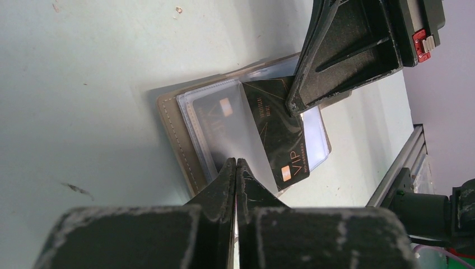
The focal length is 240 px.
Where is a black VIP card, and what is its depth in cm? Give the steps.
Location: (280, 139)
Opposite edges: (268, 80), (289, 185)
Apparent size = √((289 − 268)² + (185 − 80)²) = 107 px
True size ≈ 8.2 cm
Distance from the camera = focal length × true size / apparent size = 240 × 8.2 / 107 = 18.4 cm
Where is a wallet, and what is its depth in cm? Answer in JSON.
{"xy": [171, 125], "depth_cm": 13.2}
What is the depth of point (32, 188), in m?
0.096
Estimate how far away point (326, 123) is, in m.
0.264
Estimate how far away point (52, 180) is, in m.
0.100
